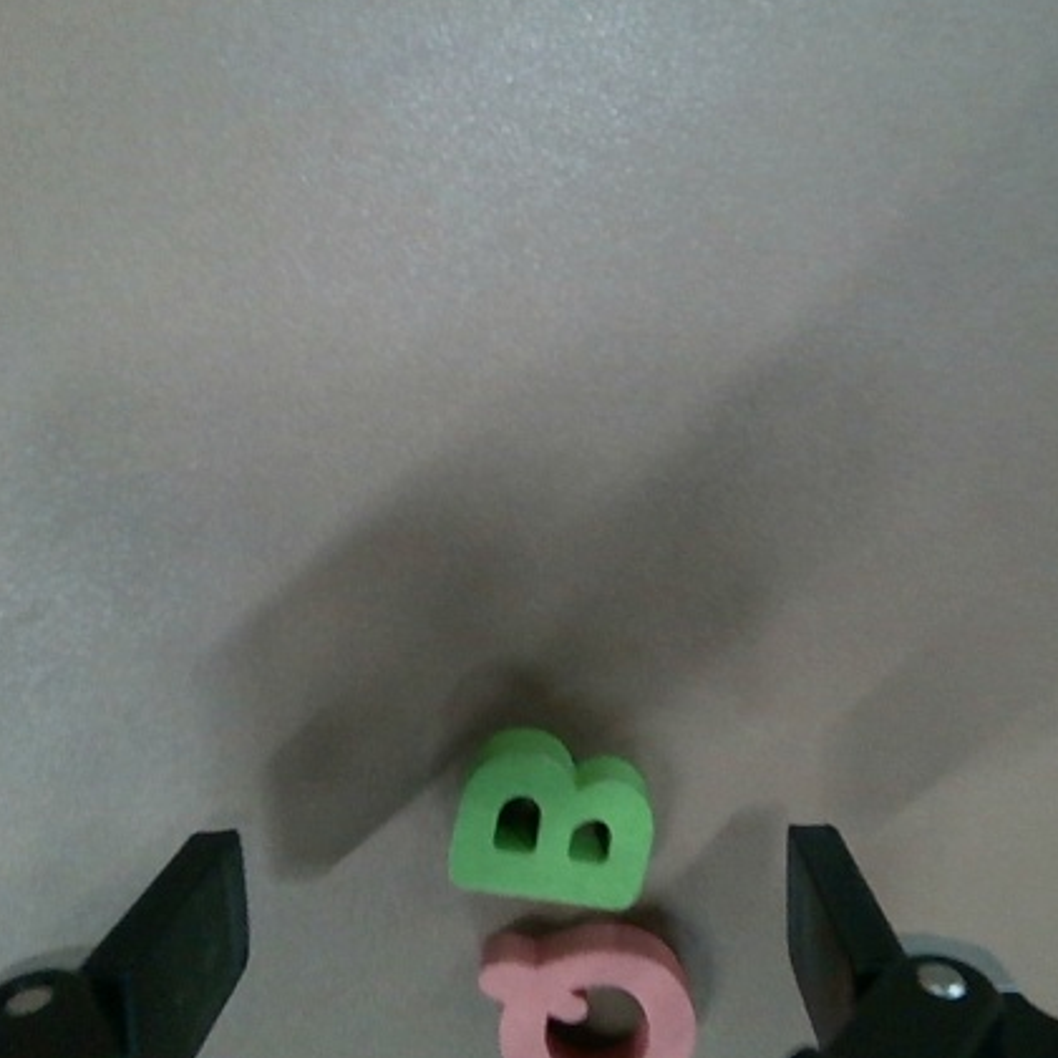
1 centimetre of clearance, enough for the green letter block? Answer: No
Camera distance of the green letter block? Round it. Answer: 15 centimetres
